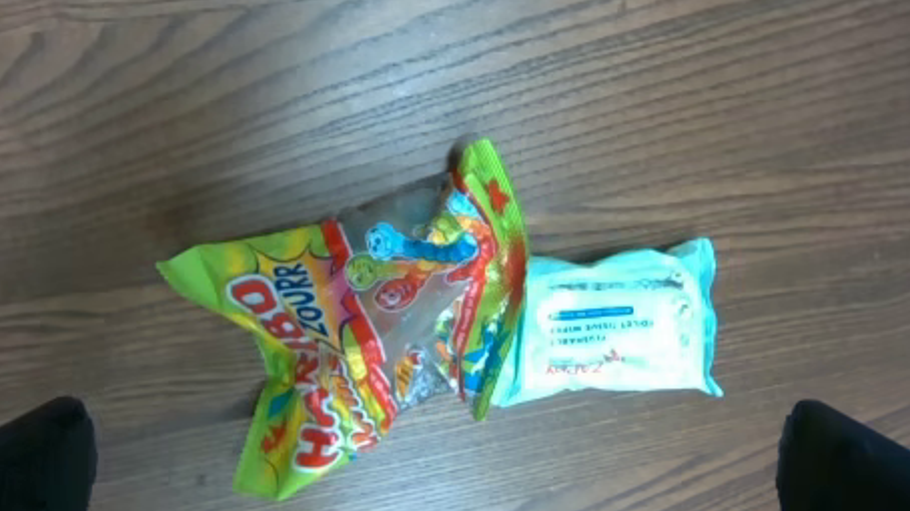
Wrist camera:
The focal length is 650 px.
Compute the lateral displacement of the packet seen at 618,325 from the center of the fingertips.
right 3.8 in
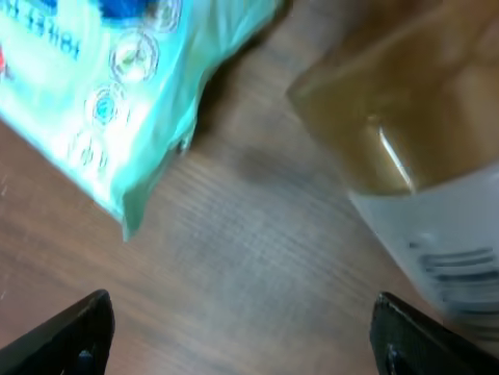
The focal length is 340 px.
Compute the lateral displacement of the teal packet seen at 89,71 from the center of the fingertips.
left 1.7 in
